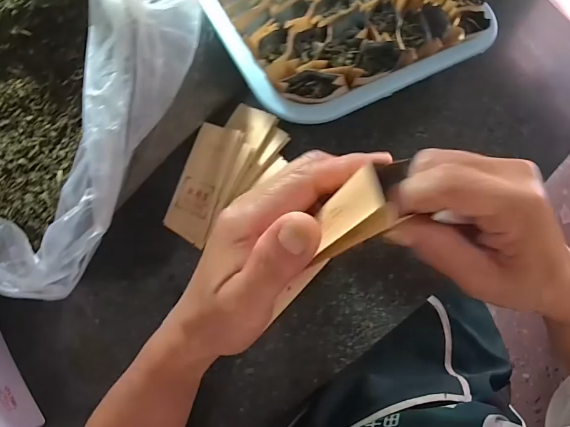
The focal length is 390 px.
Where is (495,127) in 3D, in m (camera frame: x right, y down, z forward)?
(0.233, -0.095, 0.372)

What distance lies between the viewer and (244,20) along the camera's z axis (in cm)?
30.7

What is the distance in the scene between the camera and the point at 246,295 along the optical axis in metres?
0.167

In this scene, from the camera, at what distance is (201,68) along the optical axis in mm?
330

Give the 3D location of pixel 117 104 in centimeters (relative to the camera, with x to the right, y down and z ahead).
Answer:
(-12.2, -7.8, 25.1)

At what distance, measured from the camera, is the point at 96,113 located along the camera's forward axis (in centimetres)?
24.8

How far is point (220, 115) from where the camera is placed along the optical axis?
38.7 centimetres

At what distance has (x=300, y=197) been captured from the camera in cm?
18.8

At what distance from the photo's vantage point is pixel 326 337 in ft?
1.119

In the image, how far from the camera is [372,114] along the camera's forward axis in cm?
38.3

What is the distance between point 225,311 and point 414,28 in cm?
26.6

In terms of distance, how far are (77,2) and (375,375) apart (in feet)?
1.664

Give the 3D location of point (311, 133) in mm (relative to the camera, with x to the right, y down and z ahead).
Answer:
(27, -83, 389)

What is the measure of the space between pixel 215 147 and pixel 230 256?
207 millimetres

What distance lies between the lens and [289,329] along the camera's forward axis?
0.346 m

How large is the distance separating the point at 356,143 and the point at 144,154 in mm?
205
